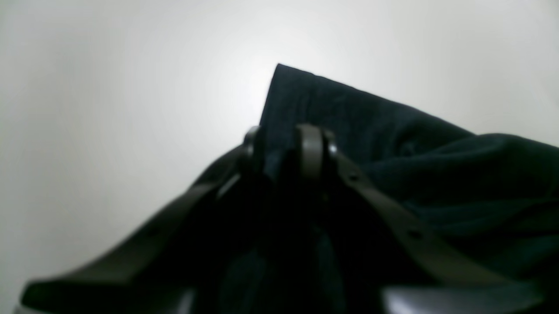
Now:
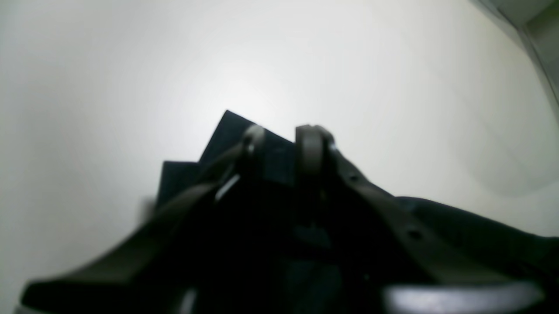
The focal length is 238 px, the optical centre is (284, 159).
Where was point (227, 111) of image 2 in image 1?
[279, 65]
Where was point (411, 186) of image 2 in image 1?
[493, 124]
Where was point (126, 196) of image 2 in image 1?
[204, 153]
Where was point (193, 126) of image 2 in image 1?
[251, 82]
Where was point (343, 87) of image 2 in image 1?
[402, 19]
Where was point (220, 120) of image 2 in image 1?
[273, 74]
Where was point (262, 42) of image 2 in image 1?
out of view
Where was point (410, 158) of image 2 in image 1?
[490, 92]
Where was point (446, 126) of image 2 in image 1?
[534, 50]
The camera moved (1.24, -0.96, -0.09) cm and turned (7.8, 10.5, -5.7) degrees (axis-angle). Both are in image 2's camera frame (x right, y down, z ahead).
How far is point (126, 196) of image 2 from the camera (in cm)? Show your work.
Match in image 1: (204, 153)
Lens distortion: small
With the camera's turn undone = (204, 153) rotated by (-7.8, -10.5, 5.7) degrees = (151, 175)
Parallax in x = 151 - 126 = 25 px
Pixels from centre = 151 - 284 = -133 px
Depth = (focal length * move right - pixels from centre * move ahead) / parallax = (238 * 1.24 - (-133) * (-0.09)) / 25 = (295.12 - 11.97) / 25 = 283.15 / 25 = 11.3 cm
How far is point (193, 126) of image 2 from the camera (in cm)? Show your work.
Match in image 1: (251, 82)
Lens distortion: small
With the camera's turn undone = (251, 82) rotated by (-7.8, -10.5, 5.7) degrees = (213, 109)
Parallax in x = 213 - 193 = 20 px
Pixels from centre = 213 - 284 = -71 px
Depth = (focal length * move right - pixels from centre * move ahead) / parallax = (238 * 1.24 - (-71) * (-0.09)) / 20 = (295.12 - 6.39) / 20 = 288.73 / 20 = 14.4 cm
